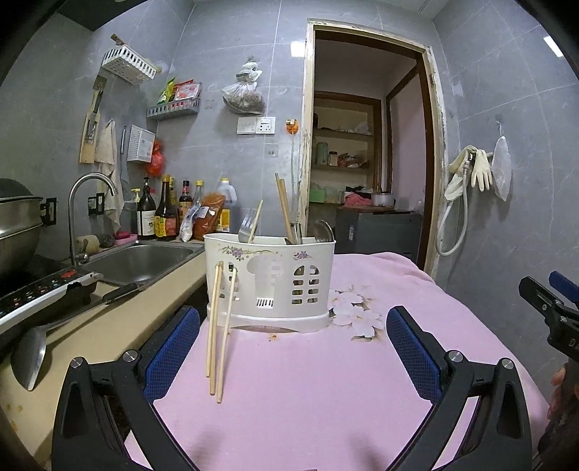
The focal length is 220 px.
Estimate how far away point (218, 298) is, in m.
0.265
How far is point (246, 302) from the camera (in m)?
0.292
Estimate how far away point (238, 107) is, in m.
0.812
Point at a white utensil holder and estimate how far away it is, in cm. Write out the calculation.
Position in the image: (282, 285)
Endpoints: (207, 280), (329, 286)
Apparent size = sqrt((329 - 207)^2 + (286 - 280)^2) = 122 px
Physical size ≈ 17.5 cm
Distance = focal length * physical size / apparent size = 220 * 17.5 / 122 = 31.6 cm
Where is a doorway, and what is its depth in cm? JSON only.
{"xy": [344, 115], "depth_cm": 209.7}
